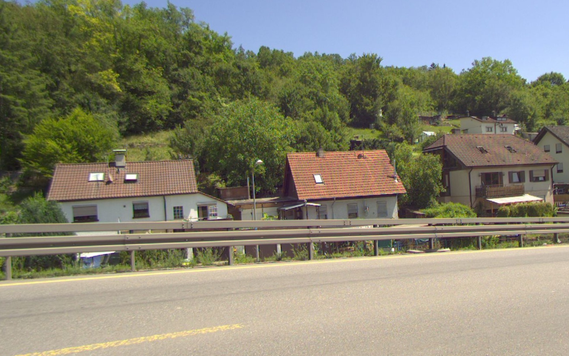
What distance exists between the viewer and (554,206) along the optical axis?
44.7 meters

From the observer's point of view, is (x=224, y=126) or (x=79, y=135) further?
(x=224, y=126)

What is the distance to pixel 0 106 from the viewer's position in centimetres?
4815

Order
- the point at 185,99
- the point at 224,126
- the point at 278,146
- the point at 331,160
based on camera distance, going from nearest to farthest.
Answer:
the point at 331,160 < the point at 278,146 < the point at 224,126 < the point at 185,99

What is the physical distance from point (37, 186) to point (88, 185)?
13917 mm

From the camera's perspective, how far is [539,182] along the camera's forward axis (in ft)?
147

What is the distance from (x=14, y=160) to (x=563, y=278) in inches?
2119

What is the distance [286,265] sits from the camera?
8659 millimetres

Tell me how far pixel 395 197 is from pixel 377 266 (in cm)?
3755

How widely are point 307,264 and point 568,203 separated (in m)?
46.8

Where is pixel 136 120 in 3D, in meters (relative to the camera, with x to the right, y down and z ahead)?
(-22.48, -8.47, 68.36)

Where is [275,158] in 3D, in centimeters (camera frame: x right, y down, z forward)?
(-84, -203, 4600)

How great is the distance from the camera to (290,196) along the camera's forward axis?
138 ft

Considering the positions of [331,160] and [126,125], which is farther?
[126,125]

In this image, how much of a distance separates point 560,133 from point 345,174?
127ft

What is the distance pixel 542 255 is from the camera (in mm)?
9894

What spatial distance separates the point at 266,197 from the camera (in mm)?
41628

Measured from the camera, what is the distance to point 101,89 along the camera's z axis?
60635 mm

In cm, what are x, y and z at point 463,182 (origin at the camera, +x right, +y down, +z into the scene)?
(1839, 39, 4206)

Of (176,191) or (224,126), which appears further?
(224,126)

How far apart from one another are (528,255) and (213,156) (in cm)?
4285

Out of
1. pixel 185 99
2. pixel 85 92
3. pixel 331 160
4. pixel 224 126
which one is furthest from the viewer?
pixel 185 99

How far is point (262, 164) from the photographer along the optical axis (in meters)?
46.1
